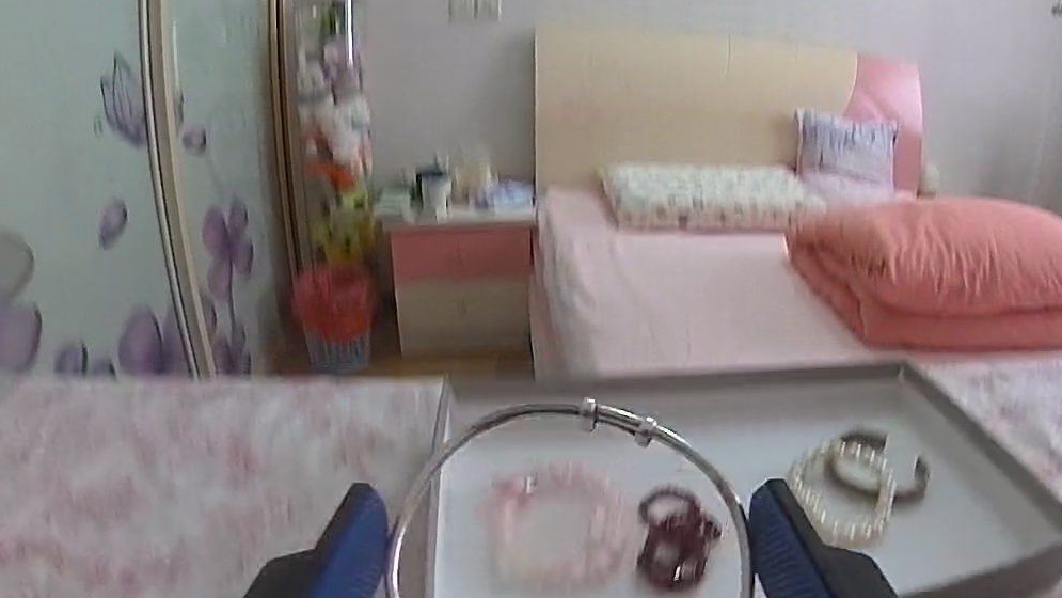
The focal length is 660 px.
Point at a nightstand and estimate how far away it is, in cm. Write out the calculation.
Location: (463, 273)
Endpoints: (458, 209), (464, 352)
Apparent size = √((464 − 458)² + (352 − 209)²) = 143 px
Physical size ≈ 46.5 cm
Distance = focal length × physical size ÷ apparent size = 660 × 46.5 ÷ 143 = 214.6 cm
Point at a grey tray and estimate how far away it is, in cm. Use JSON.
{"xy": [991, 538], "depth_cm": 30.5}
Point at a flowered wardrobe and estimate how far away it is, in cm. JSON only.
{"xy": [72, 191], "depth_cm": 94.9}
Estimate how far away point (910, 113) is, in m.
2.204
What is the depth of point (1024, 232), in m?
1.204
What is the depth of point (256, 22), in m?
1.770
